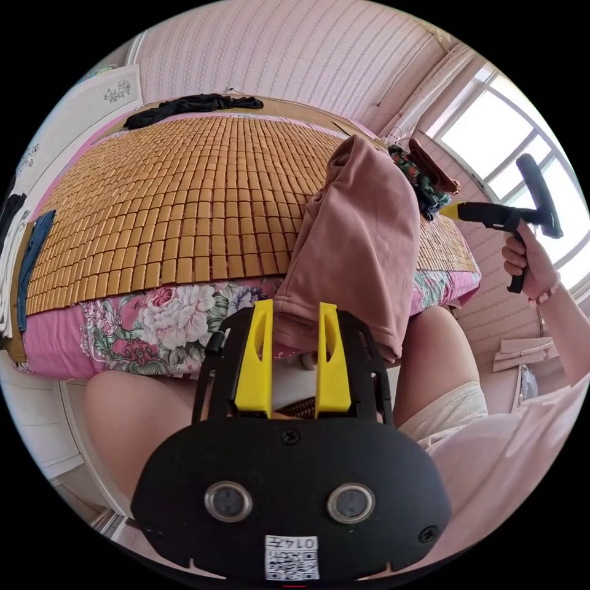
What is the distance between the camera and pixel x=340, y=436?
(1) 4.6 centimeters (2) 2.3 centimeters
(1)

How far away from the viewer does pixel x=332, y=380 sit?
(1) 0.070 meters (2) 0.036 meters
(1)

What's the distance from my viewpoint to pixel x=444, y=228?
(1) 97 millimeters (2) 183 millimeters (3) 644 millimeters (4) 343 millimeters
(3)

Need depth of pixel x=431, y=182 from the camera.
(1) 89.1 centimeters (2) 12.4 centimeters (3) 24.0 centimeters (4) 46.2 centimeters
(4)

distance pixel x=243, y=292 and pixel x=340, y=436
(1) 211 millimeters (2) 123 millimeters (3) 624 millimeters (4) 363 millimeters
(1)

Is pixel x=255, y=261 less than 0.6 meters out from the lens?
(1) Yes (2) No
(1)

